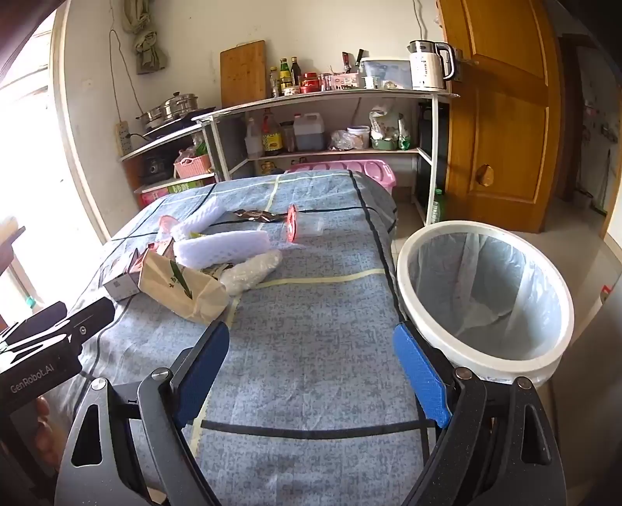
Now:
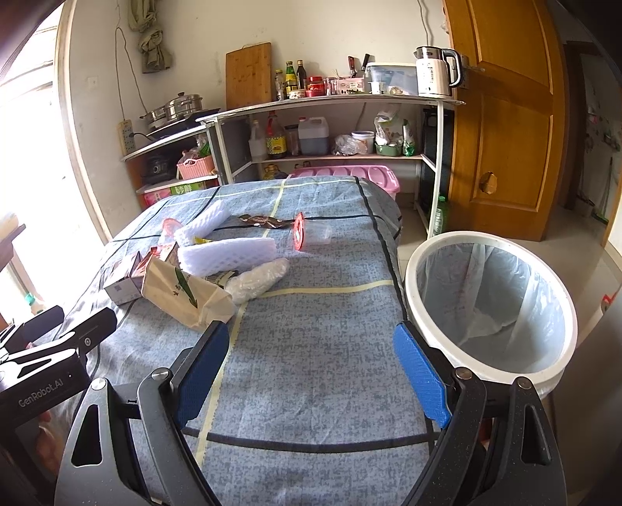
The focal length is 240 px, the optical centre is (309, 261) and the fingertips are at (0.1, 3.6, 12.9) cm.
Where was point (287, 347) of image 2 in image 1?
[279, 335]
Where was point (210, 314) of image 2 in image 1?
[204, 304]
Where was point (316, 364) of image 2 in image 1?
[307, 350]
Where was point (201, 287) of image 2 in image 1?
[195, 278]
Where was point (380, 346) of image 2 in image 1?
[370, 333]
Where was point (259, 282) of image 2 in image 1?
[252, 273]
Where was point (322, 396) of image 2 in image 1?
[313, 382]
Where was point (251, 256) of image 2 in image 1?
[245, 249]
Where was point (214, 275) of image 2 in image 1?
[209, 268]
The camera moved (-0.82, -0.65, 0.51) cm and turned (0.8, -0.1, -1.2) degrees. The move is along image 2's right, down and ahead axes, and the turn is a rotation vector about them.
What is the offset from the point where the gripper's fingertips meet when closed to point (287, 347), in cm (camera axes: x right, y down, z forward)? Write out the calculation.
Same point in image 1: (279, 335)
Lens distortion: small
Corrected for the turn = (279, 335) rotated by (-0.8, 0.1, 1.2) degrees = (278, 338)
Shift in x = 278 - 287 = -9 px, too small to triangulate
Estimated depth ~ 19.1 cm
Right of the camera ~ -1.8 cm
Down from the camera ~ 7.2 cm
Offset = (right, down, depth) - fingertips = (-1.8, 7.2, 19.1) - (0.1, 3.6, 12.9) = (-1.9, 3.6, 6.2) cm
Would the fingertips close on that exact spot? no
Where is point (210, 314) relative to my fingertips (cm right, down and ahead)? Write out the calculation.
Same point in image 1: (204, 304)
Lens distortion: small
Corrected for the turn = (204, 304) rotated by (-0.8, 0.1, 1.2) degrees = (203, 305)
Shift in y = 305 - 314 = -9 px, too small to triangulate
Estimated depth ~ 19.8 cm
Right of the camera ~ -8.9 cm
Down from the camera ~ 4.7 cm
Offset = (right, down, depth) - fingertips = (-8.9, 4.7, 19.8) - (0.1, 3.6, 12.9) = (-9.0, 1.1, 6.9) cm
Would the fingertips close on that exact spot? no
